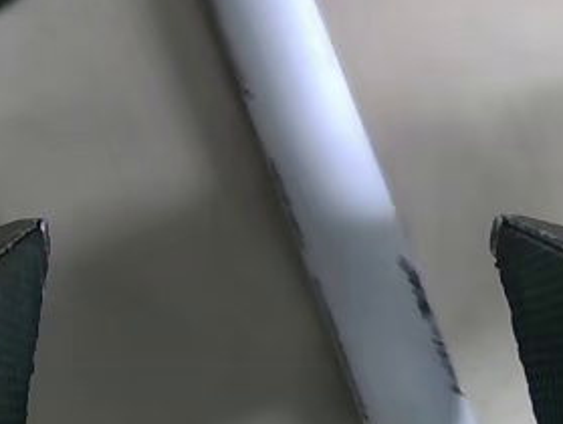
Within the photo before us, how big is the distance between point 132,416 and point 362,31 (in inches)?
2.47

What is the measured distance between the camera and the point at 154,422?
0.341 ft

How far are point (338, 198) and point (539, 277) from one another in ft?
0.09

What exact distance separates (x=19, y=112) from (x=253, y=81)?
0.03 m

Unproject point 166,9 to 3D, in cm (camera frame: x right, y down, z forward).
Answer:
(-1.6, -2.9, 11.1)

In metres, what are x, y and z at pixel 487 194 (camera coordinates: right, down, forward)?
(0.029, -0.002, 0.115)

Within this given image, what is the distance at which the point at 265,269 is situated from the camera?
0.362 feet

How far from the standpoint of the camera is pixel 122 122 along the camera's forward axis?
108mm

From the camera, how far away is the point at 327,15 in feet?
0.38

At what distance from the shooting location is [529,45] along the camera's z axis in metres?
0.12

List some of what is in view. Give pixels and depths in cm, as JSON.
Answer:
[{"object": "blue-capped marker", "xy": [315, 194], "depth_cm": 10.3}]

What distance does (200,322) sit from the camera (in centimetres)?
10.7

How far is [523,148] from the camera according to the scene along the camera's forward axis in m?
0.12

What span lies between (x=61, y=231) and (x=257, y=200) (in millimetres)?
27

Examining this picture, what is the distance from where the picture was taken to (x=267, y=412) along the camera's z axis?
10.8 centimetres
